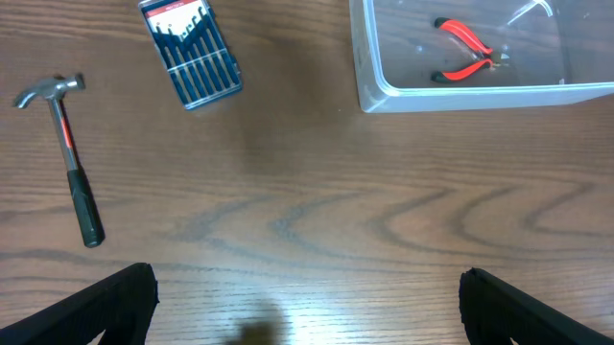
Prompt: If you stood in front of the camera looking at it, would the dark rounded handle be on your left?
Response: no

Prompt: A gripper heading camera-right to come level with the dark rounded handle halts here. Which error is this, stopped short or overshot?
Response: overshot

